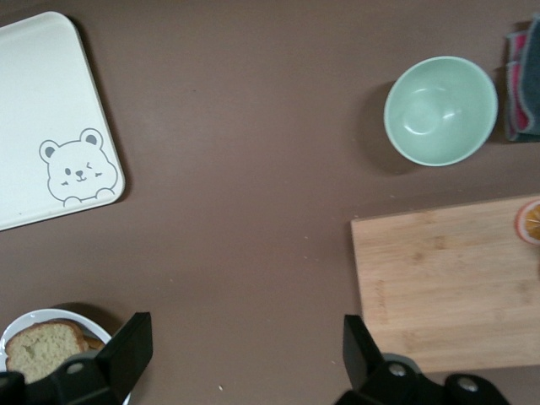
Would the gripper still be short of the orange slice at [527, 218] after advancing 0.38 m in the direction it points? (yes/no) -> No.
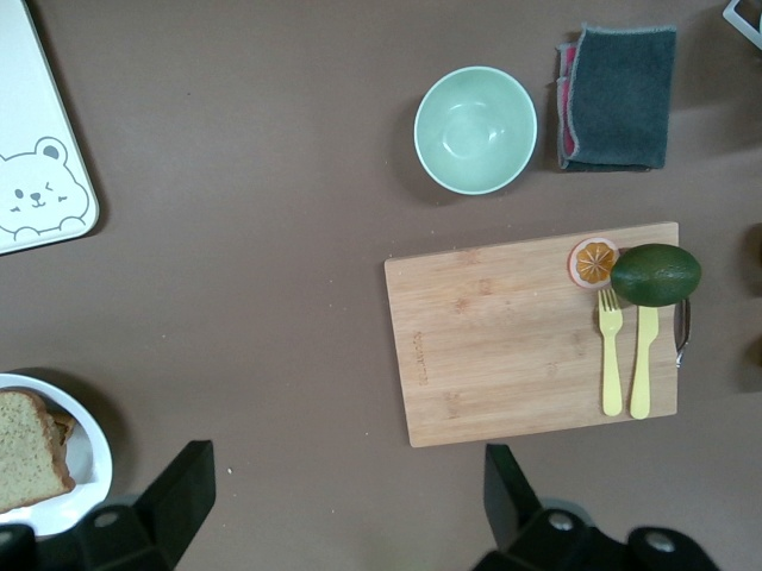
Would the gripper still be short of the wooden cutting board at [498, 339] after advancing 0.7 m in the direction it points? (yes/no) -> No.
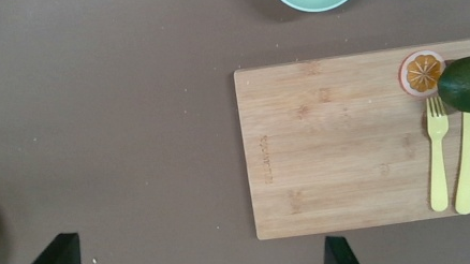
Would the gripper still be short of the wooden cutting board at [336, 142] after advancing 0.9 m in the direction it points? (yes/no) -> No.
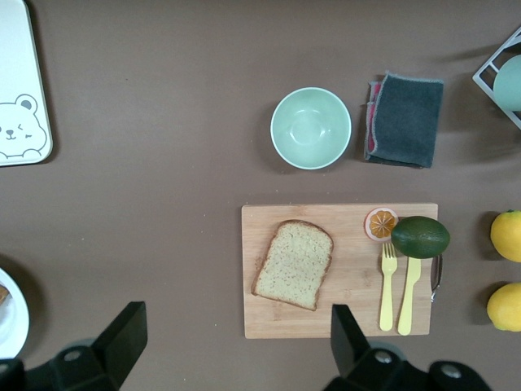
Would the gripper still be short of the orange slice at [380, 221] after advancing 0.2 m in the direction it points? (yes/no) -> Yes.
